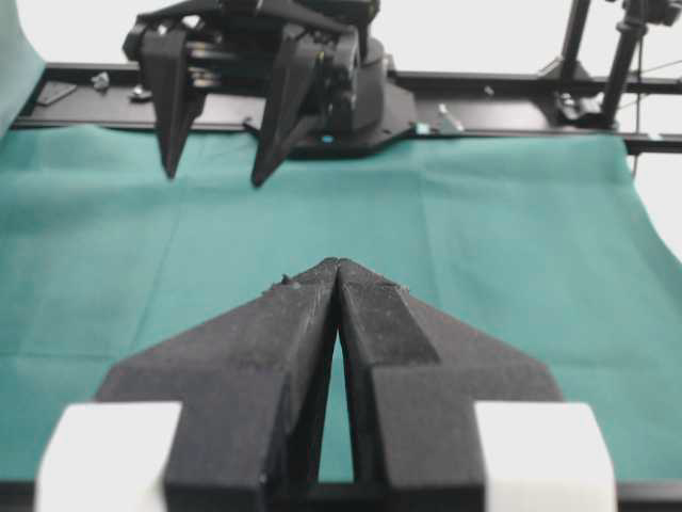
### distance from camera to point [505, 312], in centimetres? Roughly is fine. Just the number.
50

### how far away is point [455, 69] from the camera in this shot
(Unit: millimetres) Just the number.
805

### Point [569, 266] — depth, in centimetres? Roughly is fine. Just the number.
54

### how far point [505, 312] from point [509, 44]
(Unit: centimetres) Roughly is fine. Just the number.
48

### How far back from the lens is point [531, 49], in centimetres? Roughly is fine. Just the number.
84

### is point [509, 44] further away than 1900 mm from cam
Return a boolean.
false

